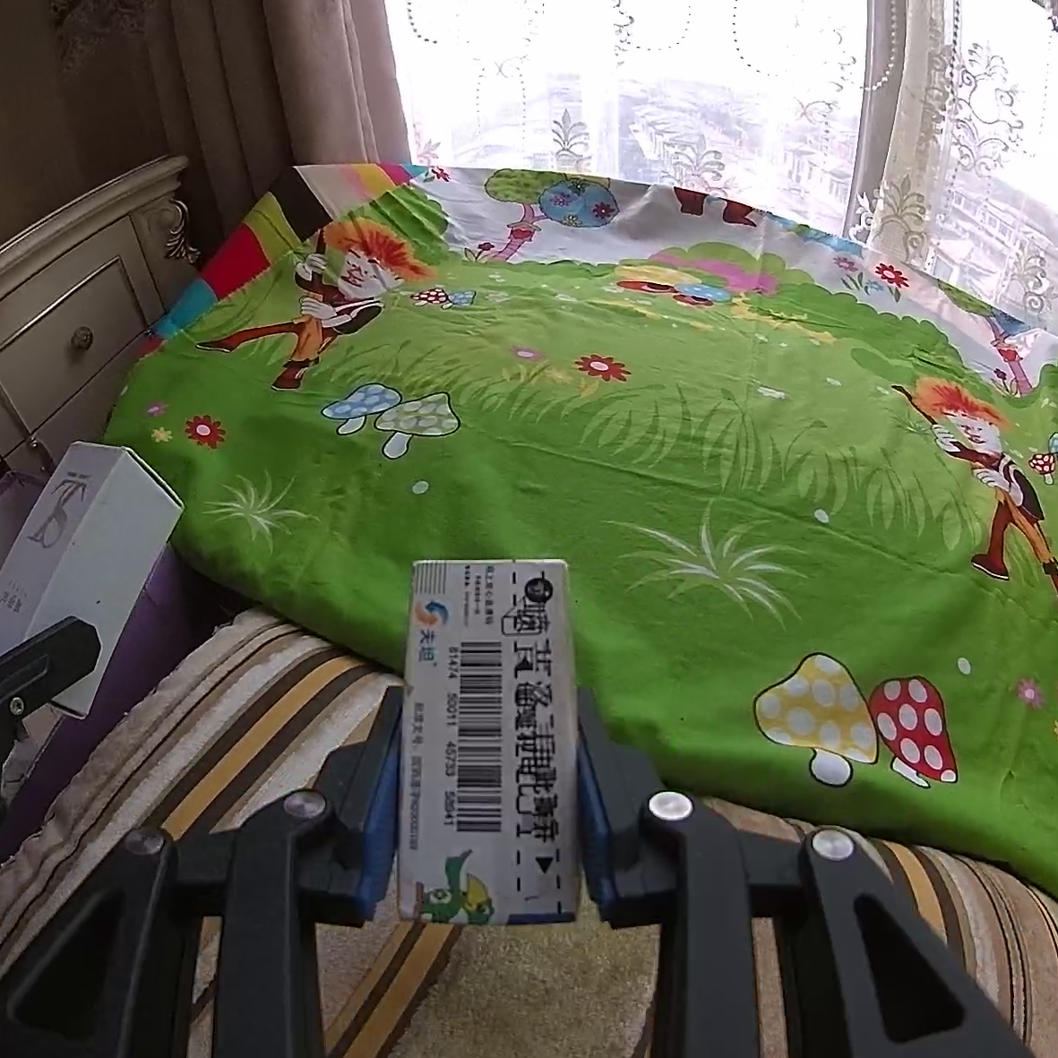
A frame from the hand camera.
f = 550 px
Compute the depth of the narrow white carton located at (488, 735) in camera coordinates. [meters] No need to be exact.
0.10 m
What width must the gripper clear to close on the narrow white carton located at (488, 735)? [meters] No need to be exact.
0.03 m
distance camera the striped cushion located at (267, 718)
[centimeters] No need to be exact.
19 cm
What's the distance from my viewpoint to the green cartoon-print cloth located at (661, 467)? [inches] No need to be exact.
12 in
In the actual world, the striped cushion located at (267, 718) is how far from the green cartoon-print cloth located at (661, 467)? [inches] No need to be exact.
10 in
